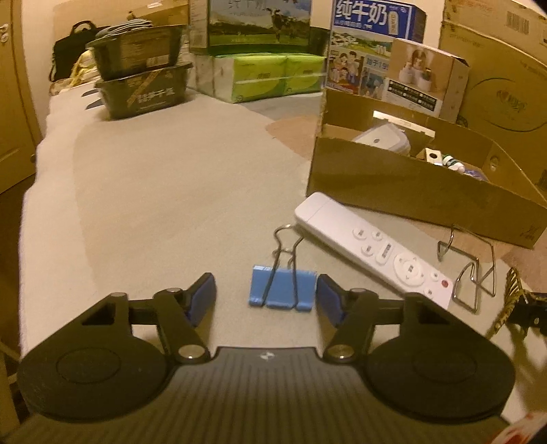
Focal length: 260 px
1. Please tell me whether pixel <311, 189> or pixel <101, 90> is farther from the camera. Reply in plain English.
The farther one is pixel <101, 90>.
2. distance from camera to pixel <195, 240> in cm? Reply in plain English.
The depth is 19.4 centimeters.
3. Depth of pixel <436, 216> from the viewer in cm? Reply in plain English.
Roughly 21.8 centimeters.
